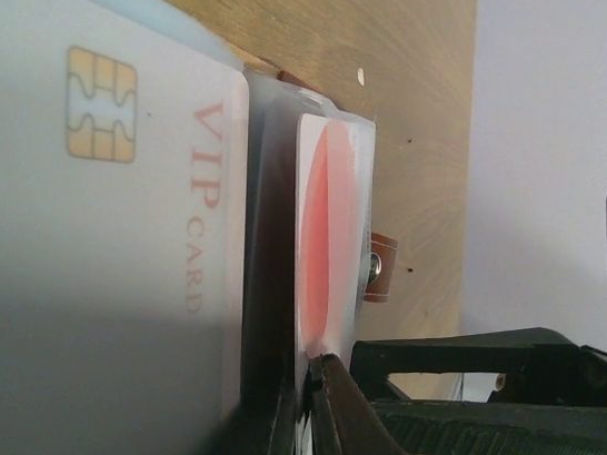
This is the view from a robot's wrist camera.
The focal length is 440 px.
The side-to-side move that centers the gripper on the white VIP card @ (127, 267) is 22 millimeters left.
